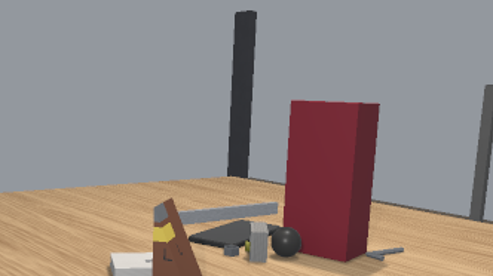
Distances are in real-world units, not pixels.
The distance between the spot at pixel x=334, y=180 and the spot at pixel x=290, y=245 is 101 millimeters.
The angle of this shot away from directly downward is 86°.
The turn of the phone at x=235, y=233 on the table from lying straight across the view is 62°.
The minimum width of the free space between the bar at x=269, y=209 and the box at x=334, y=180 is 170 millimeters.
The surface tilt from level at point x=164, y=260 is 89°.
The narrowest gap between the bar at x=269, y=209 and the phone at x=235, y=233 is 38 millimeters.
